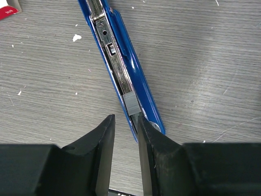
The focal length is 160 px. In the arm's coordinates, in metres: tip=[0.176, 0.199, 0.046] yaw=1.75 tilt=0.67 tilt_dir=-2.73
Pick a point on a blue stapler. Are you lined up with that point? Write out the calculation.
Blue stapler: pixel (136, 73)
Spot straight below the gripper: (127, 116)
Error right in the picture ≈ 0.006 m
Error up in the picture ≈ 0.040 m
Picture right, in the arm's axes = (cos(yaw), sin(yaw)) = (cos(1.75), sin(1.75)) = (-0.178, 0.984)
Picture up, in the arm's axes = (-sin(yaw), cos(yaw)) = (-0.984, -0.178)
Move = error right × picture right + error up × picture up = 0.006 × (-0.178, 0.984) + 0.040 × (-0.984, -0.178) = (-0.040, -0.001) m
Goal = tip + move = (0.176, 0.199) + (-0.040, -0.001) = (0.136, 0.198) m
Length of the move = √((-0.040)² + (-0.001)²) = 0.040 m
Lined up (within 0.02 m)? 0.040 ≥ 0.02, so no
